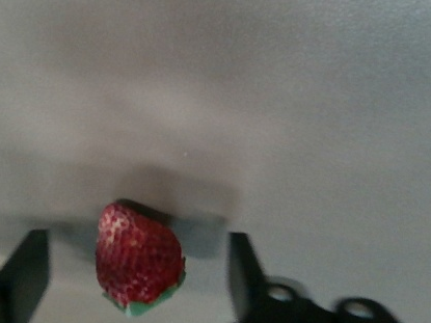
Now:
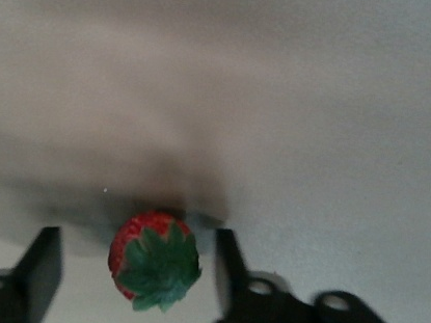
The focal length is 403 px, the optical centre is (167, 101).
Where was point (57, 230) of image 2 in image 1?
on the gripper
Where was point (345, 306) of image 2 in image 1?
on the gripper
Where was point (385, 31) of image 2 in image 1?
[177, 316]
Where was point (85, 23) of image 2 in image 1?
out of view
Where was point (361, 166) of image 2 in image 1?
out of view
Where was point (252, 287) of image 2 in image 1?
on the gripper
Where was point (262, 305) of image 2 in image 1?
on the gripper
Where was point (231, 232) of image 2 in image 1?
on the gripper
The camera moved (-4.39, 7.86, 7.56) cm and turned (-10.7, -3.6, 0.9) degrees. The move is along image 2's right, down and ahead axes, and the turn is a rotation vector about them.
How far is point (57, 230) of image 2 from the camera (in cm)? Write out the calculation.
In image 1: it moves with the camera, so can't triangulate
Estimated depth ≈ 15.2 cm
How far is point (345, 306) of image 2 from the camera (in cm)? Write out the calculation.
In image 1: it moves with the camera, so can't triangulate
Estimated depth ≈ 10.1 cm
